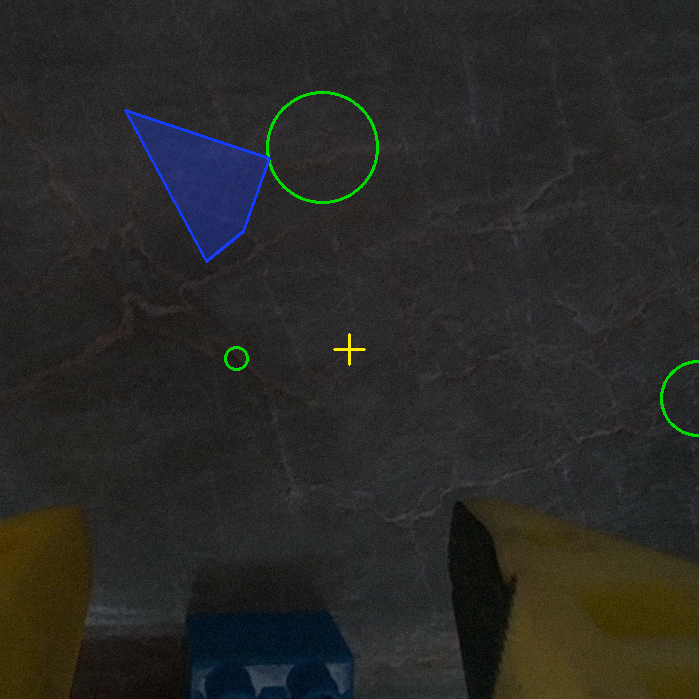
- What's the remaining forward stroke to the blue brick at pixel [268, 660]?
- ~0.8 inches
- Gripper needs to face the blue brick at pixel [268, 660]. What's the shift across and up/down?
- 0.0 inches to the right and 2.0 inches down
